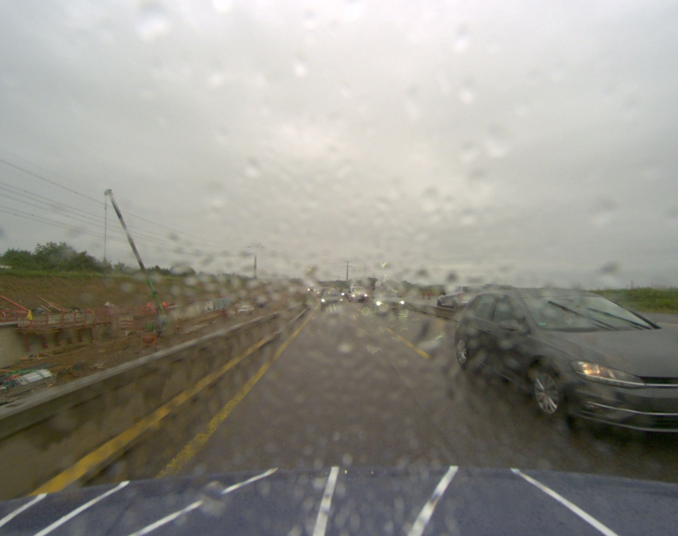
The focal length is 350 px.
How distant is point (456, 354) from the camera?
637cm

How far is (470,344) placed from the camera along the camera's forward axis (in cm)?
561

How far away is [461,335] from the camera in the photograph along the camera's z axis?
6.28m

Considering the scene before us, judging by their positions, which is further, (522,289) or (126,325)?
(126,325)

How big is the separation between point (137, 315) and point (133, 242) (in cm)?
1939

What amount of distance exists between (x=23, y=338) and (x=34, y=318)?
228 centimetres

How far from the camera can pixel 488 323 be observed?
6.05 meters

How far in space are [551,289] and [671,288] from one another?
1142 cm

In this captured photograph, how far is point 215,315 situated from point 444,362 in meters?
70.7

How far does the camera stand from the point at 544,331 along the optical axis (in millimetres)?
5667

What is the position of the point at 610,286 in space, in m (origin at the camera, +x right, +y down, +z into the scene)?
(21.17, 1.54, 27.41)

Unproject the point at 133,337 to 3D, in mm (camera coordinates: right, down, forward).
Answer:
(-25738, 8725, 43165)

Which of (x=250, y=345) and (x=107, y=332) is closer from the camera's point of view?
(x=250, y=345)

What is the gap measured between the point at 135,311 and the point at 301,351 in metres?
56.3

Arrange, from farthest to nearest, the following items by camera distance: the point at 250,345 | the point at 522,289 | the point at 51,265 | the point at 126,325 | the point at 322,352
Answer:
the point at 51,265 > the point at 126,325 > the point at 522,289 > the point at 322,352 > the point at 250,345

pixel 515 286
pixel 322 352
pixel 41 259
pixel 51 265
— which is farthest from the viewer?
pixel 41 259

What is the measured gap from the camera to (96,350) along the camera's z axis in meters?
35.7

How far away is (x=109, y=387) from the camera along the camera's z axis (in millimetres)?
3237

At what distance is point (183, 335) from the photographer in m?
46.9

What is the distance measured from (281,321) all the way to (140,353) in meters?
25.5

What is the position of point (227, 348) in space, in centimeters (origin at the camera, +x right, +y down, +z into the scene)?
(-211, 154, 655)

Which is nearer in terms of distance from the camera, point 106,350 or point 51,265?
point 106,350

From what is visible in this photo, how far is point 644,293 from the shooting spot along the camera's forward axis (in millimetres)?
24590
